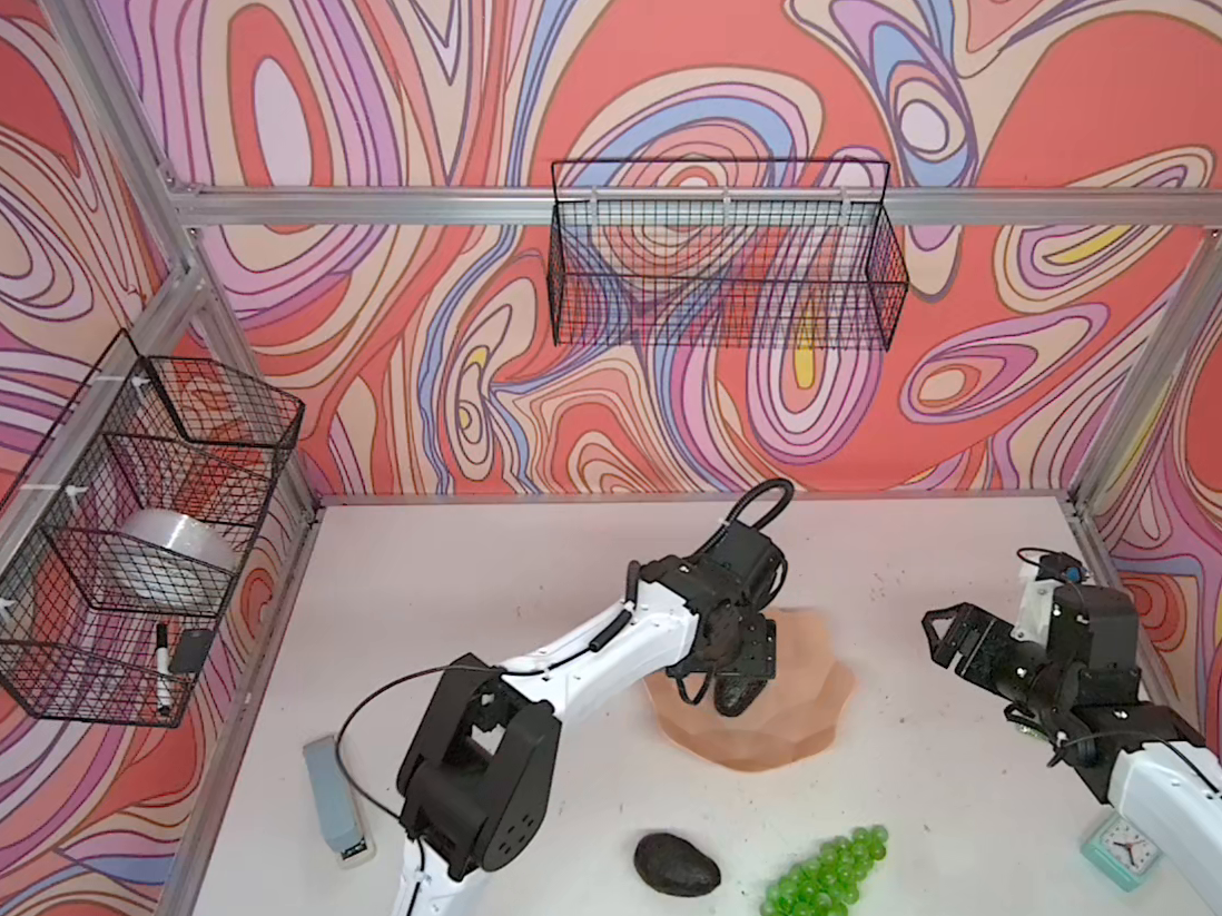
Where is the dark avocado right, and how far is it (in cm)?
(672, 865), 83.2 cm
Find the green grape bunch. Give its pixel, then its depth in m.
(801, 909), 0.813 m
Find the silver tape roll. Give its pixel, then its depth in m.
(171, 529), 0.756 m
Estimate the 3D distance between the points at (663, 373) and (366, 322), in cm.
39.4
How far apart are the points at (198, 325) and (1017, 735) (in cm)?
111.4
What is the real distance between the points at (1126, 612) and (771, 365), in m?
0.608
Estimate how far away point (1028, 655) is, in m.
0.746
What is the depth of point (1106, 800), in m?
0.611
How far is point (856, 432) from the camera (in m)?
1.209
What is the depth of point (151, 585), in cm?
74.0
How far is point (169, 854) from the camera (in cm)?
93.5
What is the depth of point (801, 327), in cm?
108.1
